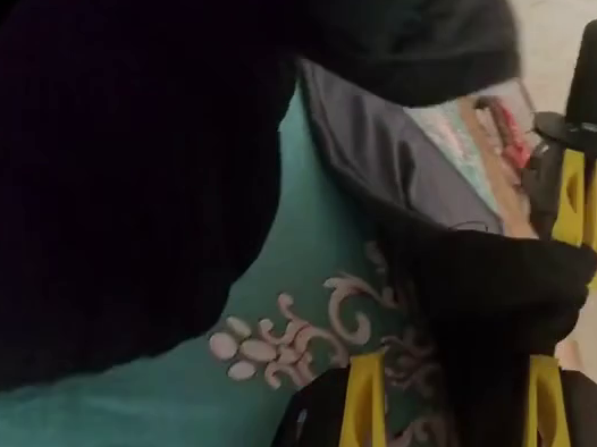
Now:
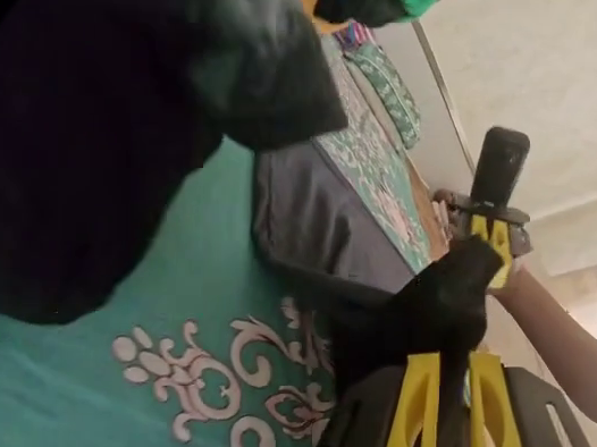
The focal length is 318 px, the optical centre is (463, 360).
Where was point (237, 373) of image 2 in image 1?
[340, 335]
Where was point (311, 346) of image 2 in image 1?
[401, 289]
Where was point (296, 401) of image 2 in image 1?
[398, 350]
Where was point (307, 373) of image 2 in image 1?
[402, 318]
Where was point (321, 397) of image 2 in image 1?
[419, 342]
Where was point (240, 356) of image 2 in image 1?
[339, 317]
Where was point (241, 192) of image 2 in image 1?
[297, 134]
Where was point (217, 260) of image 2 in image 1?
[293, 216]
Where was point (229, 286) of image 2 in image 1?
[312, 242]
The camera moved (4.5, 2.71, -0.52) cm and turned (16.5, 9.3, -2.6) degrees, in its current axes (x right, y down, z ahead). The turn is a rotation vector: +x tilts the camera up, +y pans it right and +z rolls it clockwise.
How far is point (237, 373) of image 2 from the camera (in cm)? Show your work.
Same point in image 1: (340, 335)
Lens distortion: too large to triangulate
Depth by eye ≈ 19.4 cm
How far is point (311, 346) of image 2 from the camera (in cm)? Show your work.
Same point in image 1: (401, 289)
Lens distortion: too large to triangulate
Depth by eye ≈ 29.5 cm
